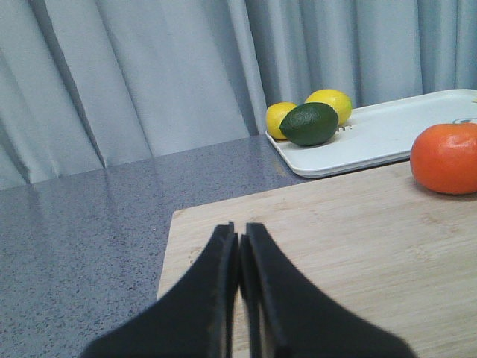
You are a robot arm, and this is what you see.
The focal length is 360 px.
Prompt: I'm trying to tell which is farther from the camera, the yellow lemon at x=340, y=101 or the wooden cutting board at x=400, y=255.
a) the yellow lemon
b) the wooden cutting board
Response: a

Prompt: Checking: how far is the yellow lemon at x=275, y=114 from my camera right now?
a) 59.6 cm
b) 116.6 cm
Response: a

